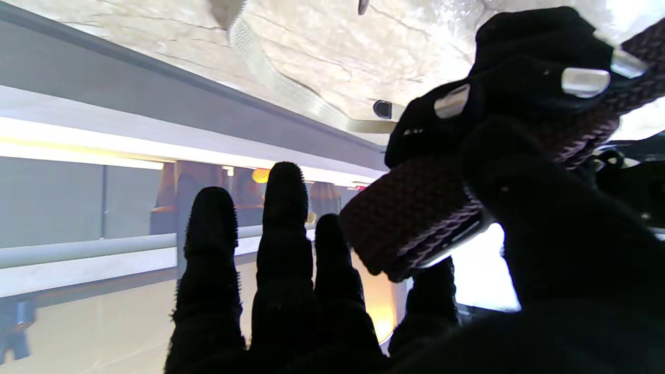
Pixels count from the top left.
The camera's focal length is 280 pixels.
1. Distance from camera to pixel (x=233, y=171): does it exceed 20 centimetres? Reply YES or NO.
YES
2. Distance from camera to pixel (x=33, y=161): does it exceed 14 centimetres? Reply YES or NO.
YES
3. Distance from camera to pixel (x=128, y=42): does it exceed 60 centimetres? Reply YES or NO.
NO
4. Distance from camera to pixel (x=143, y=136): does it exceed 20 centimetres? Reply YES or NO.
YES
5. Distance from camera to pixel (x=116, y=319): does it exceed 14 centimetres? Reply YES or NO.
YES
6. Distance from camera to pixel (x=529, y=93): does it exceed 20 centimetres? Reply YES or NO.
NO
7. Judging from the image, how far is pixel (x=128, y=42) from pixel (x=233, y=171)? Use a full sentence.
From pixel (x=128, y=42) to pixel (x=233, y=171) it is 21.8 centimetres.
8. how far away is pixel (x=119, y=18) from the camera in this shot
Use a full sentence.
In camera coordinates, pixel (x=119, y=18) has a depth of 29.5 centimetres.
